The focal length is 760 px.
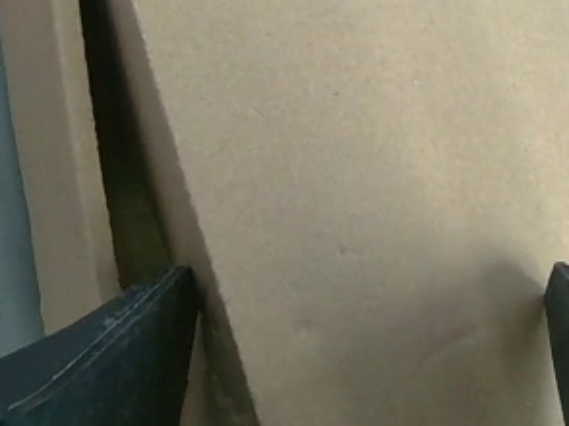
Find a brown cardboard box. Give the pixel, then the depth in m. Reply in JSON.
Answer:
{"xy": [451, 109], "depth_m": 0.163}

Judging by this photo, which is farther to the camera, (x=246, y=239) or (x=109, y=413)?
(x=246, y=239)

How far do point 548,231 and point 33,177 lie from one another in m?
0.119

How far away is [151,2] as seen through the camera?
14.2cm

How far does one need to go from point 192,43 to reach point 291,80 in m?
0.020

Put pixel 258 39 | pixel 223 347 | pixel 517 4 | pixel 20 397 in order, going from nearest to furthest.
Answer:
pixel 20 397
pixel 223 347
pixel 258 39
pixel 517 4

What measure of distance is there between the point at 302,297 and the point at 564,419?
5.3 cm

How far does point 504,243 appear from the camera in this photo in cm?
15.3

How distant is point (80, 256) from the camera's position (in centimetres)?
15.7

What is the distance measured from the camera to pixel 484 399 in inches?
5.46

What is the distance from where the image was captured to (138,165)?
0.477 feet

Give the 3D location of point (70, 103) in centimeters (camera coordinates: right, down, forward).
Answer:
(-4.2, -2.2, 15.3)

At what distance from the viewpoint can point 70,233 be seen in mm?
162

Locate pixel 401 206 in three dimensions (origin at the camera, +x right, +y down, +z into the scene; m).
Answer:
(0.023, -0.001, 0.147)

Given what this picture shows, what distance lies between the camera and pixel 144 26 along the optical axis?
0.458 feet

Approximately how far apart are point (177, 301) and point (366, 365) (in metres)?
0.035

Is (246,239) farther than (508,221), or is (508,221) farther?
(508,221)

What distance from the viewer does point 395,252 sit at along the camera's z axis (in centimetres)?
14.2
